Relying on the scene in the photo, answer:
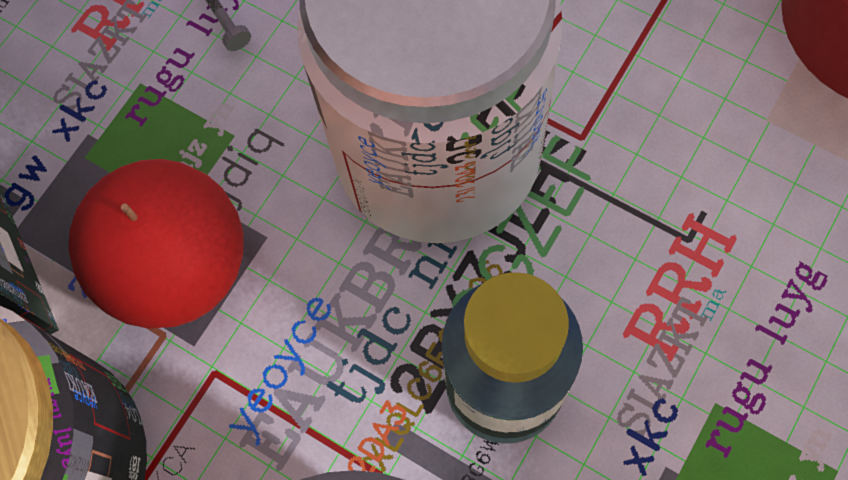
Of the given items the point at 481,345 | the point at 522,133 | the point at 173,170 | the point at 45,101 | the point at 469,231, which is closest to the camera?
the point at 481,345

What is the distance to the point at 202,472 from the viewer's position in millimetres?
380

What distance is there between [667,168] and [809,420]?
11.0 centimetres

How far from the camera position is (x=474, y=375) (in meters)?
0.310

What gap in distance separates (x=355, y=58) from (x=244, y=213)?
5.27 inches

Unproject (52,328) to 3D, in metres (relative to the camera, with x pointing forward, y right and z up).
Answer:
(0.394, -0.142, -0.034)

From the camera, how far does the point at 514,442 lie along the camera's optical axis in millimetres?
377

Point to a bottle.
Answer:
[510, 357]

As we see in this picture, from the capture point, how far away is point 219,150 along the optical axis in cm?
42.1

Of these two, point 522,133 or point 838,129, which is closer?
point 522,133

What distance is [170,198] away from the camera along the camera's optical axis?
0.356 metres

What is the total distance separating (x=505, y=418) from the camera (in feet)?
1.059

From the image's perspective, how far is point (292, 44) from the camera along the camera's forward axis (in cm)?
43.6

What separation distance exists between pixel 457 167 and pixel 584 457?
123mm

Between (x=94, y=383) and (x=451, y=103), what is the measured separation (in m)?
0.153

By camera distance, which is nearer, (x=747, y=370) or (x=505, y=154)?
(x=505, y=154)

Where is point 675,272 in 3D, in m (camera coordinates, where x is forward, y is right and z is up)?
(0.397, 0.097, -0.013)

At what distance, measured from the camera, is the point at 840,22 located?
386mm
